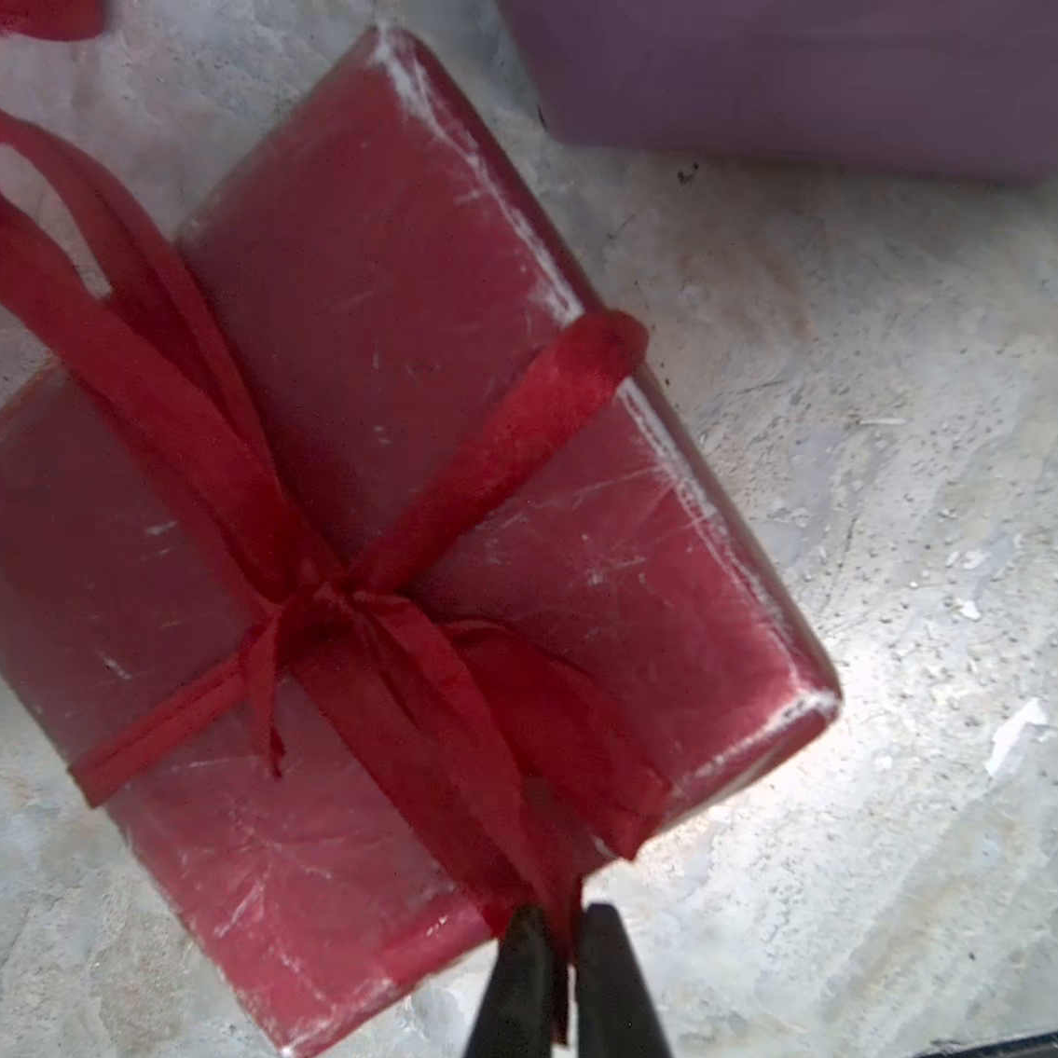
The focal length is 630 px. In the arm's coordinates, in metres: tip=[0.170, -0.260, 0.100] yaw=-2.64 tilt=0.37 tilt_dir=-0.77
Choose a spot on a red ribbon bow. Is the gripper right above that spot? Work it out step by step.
Red ribbon bow: pixel (335, 598)
Where the gripper would land: (560, 926)
Gap right in the picture ≈ -0.039 m
Gap up in the picture ≈ 0.044 m
Picture right, in the arm's axes = (cos(yaw), sin(yaw)) = (cos(-2.64), sin(-2.64)) = (-0.877, -0.481)
Picture up, in the arm's axes = (-sin(yaw), cos(yaw)) = (0.481, -0.877)
Move = gap right * picture right + gap up * picture up = -0.039 * (-0.877, -0.481) + 0.044 * (0.481, -0.877) = (0.055, -0.020) m
New position = tip + move = (0.170, -0.260) + (0.055, -0.020) = (0.225, -0.280) m
Length of the move = sqrt(0.055^2 + (-0.020)^2) = 0.059 m
Lined up (within 0.02 m)? 0.059 >= 0.02, so no
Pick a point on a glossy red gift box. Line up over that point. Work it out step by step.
Glossy red gift box: pixel (377, 292)
Where the gripper would land: (560, 926)
Gap right in the picture ≈ -0.032 m
Gap up in the picture ≈ 0.093 m
Picture right, in the arm's axes = (cos(yaw), sin(yaw)) = (cos(-2.64), sin(-2.64)) = (-0.877, -0.481)
Picture up, in the arm's axes = (-sin(yaw), cos(yaw)) = (0.481, -0.877)
Move = gap right * picture right + gap up * picture up = -0.032 * (-0.877, -0.481) + 0.093 * (0.481, -0.877) = (0.073, -0.066) m
New position = tip + move = (0.170, -0.260) + (0.073, -0.066) = (0.243, -0.326) m
Length of the move = sqrt(0.073^2 + (-0.066)^2) = 0.098 m
Lined up before the move (within 0.02 m)? 0.098 >= 0.02, so no
